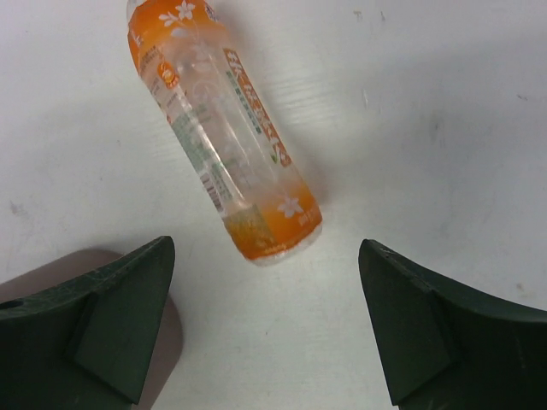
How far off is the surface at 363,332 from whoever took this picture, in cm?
Approximately 28.6 centimeters.
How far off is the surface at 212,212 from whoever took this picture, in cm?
Approximately 28.6 centimeters.
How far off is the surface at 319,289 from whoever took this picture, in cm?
Approximately 28.4 centimeters.
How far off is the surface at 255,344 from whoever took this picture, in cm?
Approximately 31.3 centimeters.
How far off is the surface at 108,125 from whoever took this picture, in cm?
Approximately 28.6 centimeters.
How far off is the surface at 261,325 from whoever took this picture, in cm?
Approximately 30.6 centimeters.
